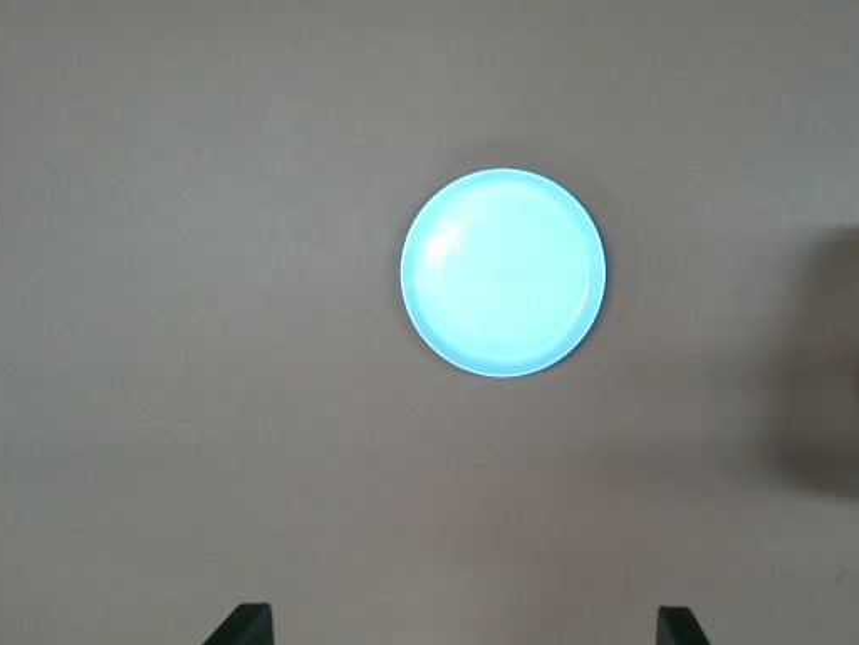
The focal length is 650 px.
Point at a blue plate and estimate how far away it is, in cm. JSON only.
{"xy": [502, 272], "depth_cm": 59.8}
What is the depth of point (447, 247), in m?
0.595
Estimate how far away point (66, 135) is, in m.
0.594
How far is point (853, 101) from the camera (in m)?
0.570
